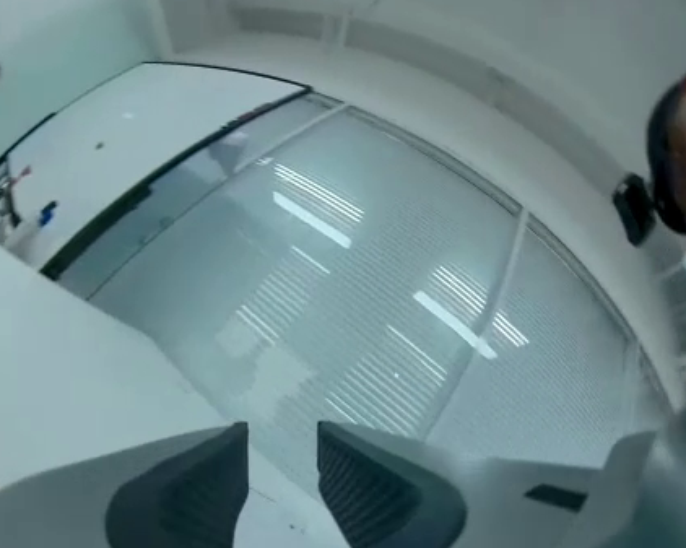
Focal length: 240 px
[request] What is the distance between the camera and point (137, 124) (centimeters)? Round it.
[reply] The depth is 49 centimeters.
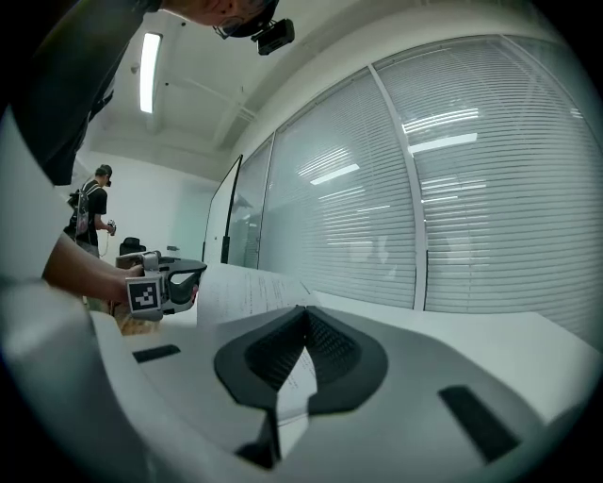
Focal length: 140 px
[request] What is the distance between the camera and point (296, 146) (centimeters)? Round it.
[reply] The depth is 101 centimeters.
